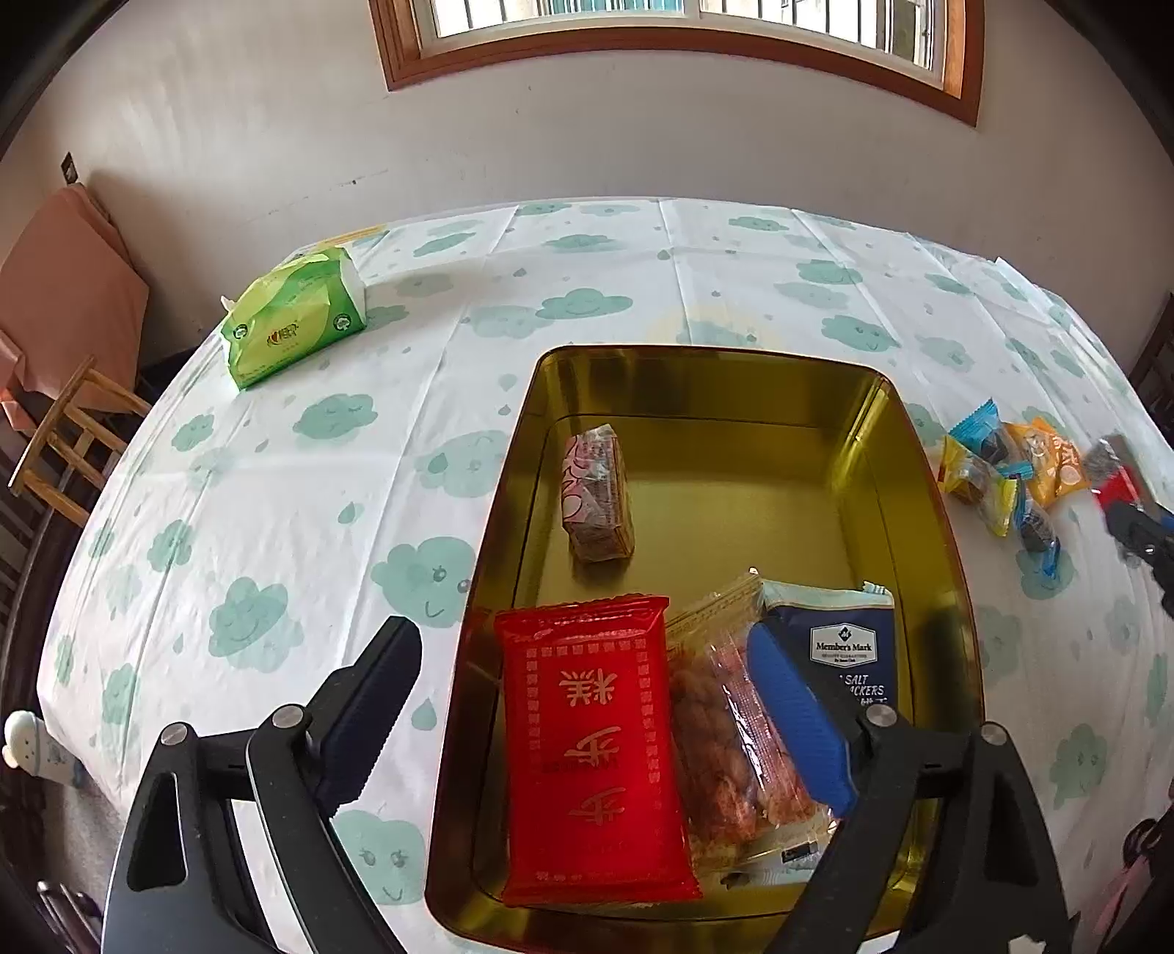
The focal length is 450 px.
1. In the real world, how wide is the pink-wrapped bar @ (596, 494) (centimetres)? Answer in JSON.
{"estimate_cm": 2.7}
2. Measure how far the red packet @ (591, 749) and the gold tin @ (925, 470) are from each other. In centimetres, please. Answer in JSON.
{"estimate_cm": 16.8}
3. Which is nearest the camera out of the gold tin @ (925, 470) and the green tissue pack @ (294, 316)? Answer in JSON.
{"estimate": "gold tin"}
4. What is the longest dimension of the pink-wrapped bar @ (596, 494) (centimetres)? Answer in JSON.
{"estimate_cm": 5.6}
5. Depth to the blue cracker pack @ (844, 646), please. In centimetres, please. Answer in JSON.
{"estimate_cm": 14.5}
